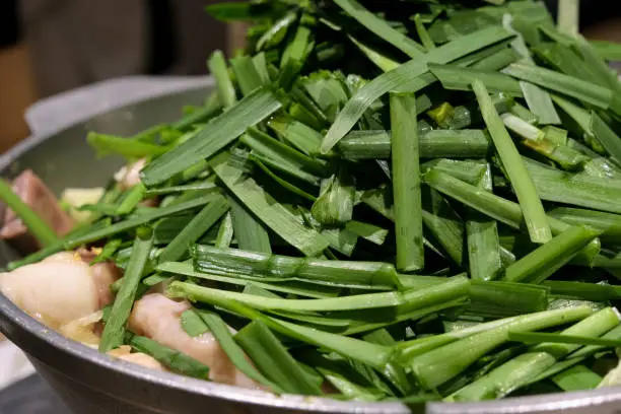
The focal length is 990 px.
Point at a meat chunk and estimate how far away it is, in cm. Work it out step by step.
Pixel: (175, 337)
Edge pixels: (136, 302), (259, 387)
Size in pixels = sqrt((259 - 136)^2 + (387 - 302)^2) = 150 px
Real size ≈ 4.0 cm
Depth = focal length * real size / size in pixels = 990 * 4.0 / 150 = 26.4 cm
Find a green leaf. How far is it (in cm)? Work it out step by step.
Pixel: (294, 268)
Edge pixels: (195, 258), (398, 280)
Size in pixels = sqrt((398 - 195)^2 + (280 - 258)^2) = 204 px
Real size ≈ 5.6 cm
Depth = focal length * real size / size in pixels = 990 * 5.6 / 204 = 27.2 cm
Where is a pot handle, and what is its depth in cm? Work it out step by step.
Pixel: (104, 98)
Edge pixels: (26, 119), (209, 76)
Size in pixels = sqrt((209 - 26)^2 + (119 - 76)^2) = 188 px
Real size ≈ 9.3 cm
Depth = focal length * real size / size in pixels = 990 * 9.3 / 188 = 49.0 cm
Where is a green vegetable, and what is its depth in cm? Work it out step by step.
Pixel: (407, 183)
Edge pixels: (403, 95), (411, 270)
Size in pixels = sqrt((411 - 403)^2 + (270 - 95)^2) = 175 px
Real size ≈ 4.8 cm
Depth = focal length * real size / size in pixels = 990 * 4.8 / 175 = 27.2 cm
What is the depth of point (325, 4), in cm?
34.4
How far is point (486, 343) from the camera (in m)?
0.250
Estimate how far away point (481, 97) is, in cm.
28.8
